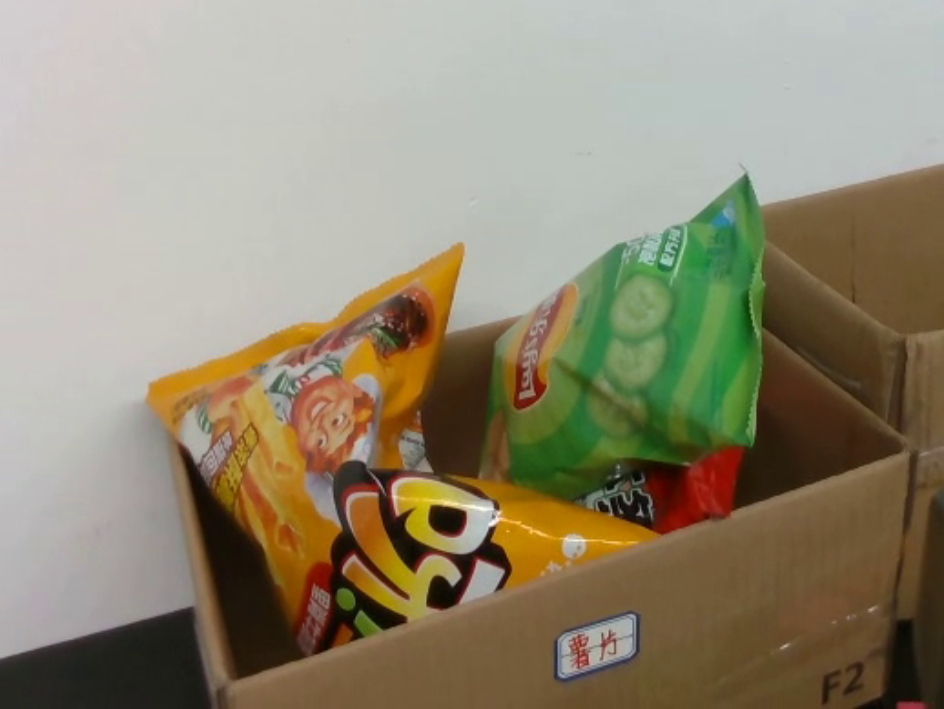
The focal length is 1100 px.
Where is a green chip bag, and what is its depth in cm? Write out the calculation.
Pixel: (633, 363)
Edges: (596, 261), (655, 460)
Span in the image = √((655 - 596)² + (460 - 261)²) = 208 px
Physical span ≈ 9.3 cm
Depth = focal length × physical span / span in the image = 1100 × 9.3 / 208 = 49.2 cm
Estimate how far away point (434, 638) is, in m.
0.417
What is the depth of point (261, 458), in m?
0.473
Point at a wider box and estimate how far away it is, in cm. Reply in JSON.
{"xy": [759, 607], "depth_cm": 48.9}
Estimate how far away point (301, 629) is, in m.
0.467
